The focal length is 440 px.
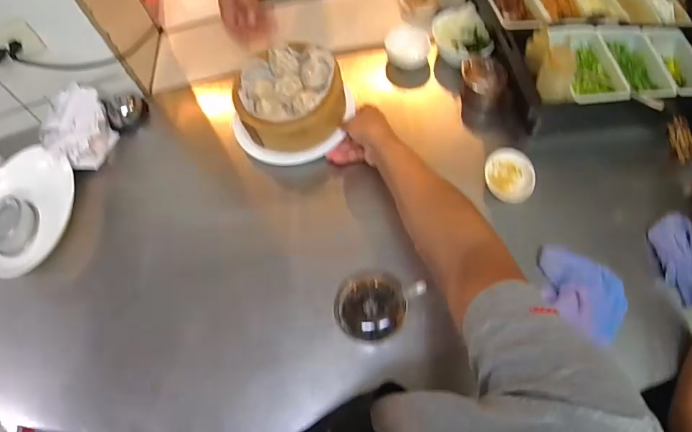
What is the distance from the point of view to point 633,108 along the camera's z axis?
0.632 m

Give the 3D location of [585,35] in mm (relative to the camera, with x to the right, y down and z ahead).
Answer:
(414, -287, 609)

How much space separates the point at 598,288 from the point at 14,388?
0.903m

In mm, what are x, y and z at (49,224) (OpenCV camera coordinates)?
(-486, 17, 608)

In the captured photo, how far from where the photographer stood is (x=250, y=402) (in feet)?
1.770

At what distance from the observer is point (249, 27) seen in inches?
26.37

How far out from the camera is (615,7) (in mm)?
636

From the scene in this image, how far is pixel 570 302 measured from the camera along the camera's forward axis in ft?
1.630

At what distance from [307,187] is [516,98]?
14.43 inches

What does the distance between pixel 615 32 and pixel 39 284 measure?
1.053 metres

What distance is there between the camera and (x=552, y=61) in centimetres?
50.5

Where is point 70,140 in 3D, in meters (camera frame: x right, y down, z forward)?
(-0.462, -0.130, 0.635)

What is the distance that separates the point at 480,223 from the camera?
0.416 metres

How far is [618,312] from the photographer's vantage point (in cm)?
48.7

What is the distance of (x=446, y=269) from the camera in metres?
0.418

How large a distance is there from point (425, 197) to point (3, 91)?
0.771 meters
